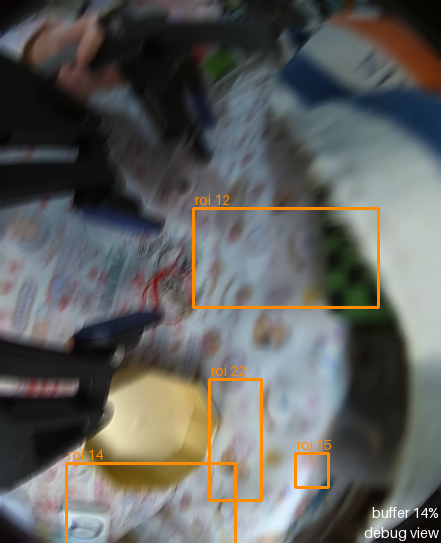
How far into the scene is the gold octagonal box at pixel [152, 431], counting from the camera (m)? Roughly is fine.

Roughly 0.15 m.

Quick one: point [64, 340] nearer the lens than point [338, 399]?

No.

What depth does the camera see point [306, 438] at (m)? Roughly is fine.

Roughly 0.10 m.

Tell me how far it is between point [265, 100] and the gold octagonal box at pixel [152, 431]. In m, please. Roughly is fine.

Roughly 0.55 m.

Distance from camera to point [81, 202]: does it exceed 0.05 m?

Yes.

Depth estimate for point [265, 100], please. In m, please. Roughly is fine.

Roughly 0.31 m.

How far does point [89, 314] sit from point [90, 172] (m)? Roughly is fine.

Roughly 0.13 m.

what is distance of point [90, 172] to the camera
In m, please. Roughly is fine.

Roughly 0.06 m.

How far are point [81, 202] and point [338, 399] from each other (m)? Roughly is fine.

Roughly 0.18 m.

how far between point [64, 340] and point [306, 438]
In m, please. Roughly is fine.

Roughly 0.19 m.

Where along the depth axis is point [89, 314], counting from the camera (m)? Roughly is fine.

Roughly 0.15 m.

